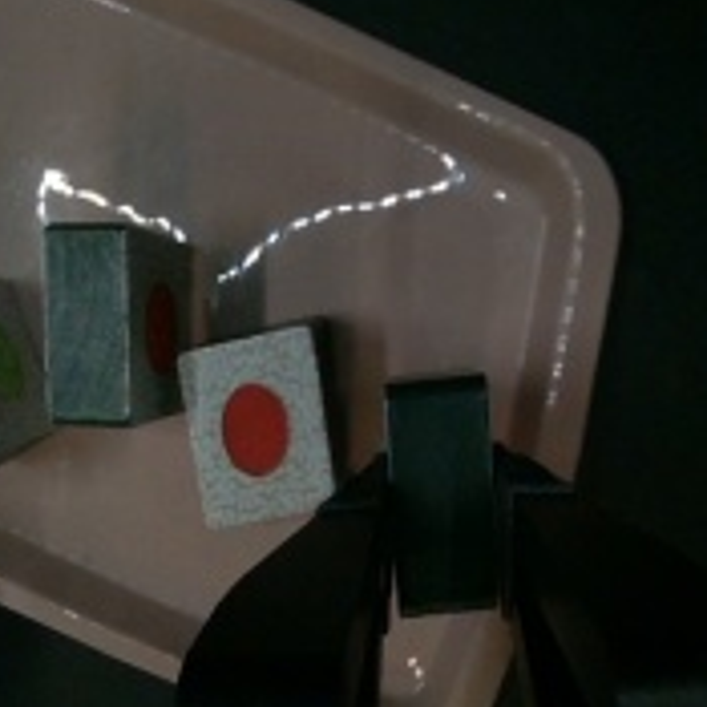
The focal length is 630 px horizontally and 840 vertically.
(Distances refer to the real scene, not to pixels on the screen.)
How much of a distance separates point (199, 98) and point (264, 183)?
0.03 meters

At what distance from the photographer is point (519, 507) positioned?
0.354ft

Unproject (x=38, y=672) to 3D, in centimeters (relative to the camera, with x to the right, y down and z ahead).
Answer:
(-10.6, 8.1, 21.5)

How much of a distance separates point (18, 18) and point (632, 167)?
0.630 ft

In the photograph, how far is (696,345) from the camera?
18.2 cm

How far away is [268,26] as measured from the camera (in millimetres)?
186

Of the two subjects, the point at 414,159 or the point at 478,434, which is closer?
the point at 478,434

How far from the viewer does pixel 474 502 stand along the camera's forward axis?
13.0cm

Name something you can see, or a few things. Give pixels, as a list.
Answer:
- pink plate [406, 131]

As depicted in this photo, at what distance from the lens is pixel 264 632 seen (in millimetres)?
78

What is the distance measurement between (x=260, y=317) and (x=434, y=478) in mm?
93

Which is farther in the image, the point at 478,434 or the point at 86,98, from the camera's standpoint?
the point at 86,98

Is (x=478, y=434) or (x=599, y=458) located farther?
(x=599, y=458)

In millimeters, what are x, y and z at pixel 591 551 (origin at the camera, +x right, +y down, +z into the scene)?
(35, 22, 90)

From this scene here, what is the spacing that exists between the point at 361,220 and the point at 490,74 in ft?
0.16

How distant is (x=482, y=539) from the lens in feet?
0.42

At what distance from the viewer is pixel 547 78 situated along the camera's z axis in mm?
184

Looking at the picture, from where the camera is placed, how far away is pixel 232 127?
20.0 cm
